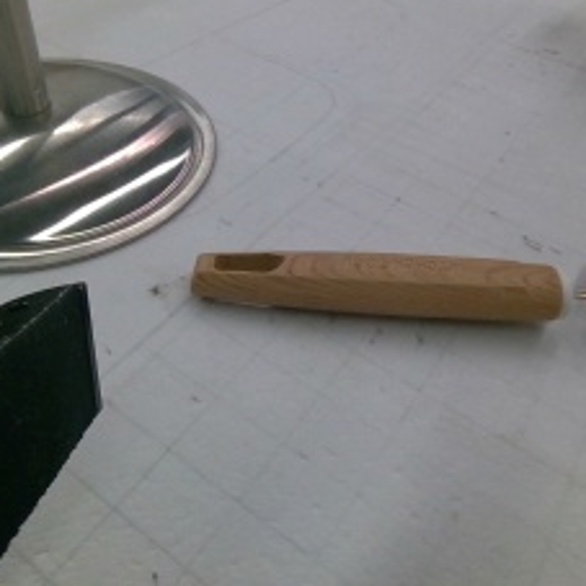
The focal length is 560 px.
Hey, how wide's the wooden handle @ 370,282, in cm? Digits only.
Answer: 1.9
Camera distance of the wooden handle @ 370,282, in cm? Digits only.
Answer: 17.7
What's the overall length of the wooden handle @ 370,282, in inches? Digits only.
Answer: 4.7
